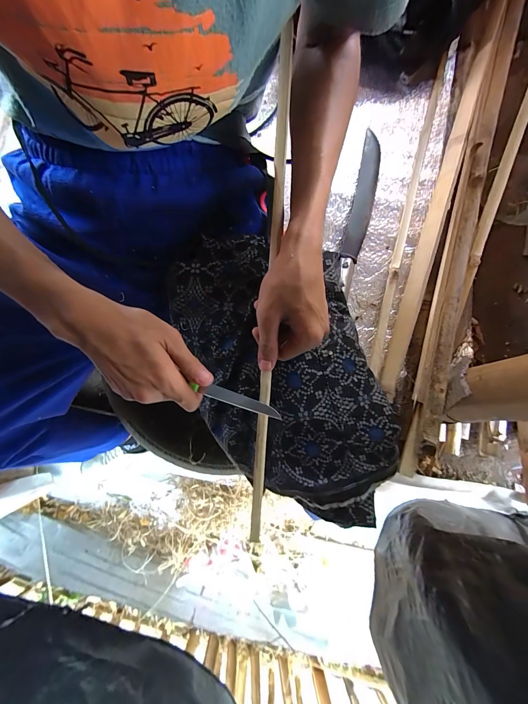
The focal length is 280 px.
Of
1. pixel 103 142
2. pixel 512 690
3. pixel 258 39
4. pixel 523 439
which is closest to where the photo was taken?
pixel 258 39

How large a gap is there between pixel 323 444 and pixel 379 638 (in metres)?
0.512

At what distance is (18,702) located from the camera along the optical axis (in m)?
0.339

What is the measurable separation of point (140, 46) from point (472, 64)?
27.34 inches

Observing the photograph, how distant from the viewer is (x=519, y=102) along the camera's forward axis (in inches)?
21.31

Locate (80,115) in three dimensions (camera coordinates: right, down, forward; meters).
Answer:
(-0.162, -0.208, 0.244)

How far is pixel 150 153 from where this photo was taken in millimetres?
280

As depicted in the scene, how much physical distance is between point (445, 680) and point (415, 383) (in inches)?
15.41

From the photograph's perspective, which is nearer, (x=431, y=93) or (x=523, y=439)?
(x=431, y=93)

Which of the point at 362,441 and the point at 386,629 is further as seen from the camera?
the point at 386,629

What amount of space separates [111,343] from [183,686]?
515 millimetres

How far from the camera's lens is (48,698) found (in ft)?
1.135

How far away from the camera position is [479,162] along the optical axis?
1.635ft

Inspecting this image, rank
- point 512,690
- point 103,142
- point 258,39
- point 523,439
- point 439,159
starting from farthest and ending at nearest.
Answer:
point 523,439 → point 439,159 → point 512,690 → point 103,142 → point 258,39

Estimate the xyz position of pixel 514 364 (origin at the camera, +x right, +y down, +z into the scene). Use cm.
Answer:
(29.7, 1.5, 32.8)

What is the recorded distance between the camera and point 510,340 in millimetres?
488

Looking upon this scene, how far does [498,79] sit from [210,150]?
2.077 ft

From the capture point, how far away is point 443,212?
1.496ft

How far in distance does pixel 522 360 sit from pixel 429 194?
1.134ft

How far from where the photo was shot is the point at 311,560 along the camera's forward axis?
2.892ft

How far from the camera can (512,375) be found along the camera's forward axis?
0.323 meters

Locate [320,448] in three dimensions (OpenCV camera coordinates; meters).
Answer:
(0.066, 0.114, 0.324)
